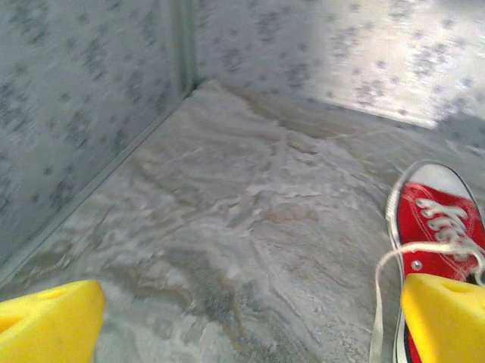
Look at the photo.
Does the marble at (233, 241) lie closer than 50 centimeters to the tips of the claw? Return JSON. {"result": true}
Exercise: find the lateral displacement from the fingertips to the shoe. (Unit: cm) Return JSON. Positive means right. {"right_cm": 17.8}
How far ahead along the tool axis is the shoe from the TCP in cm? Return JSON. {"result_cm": 18.2}
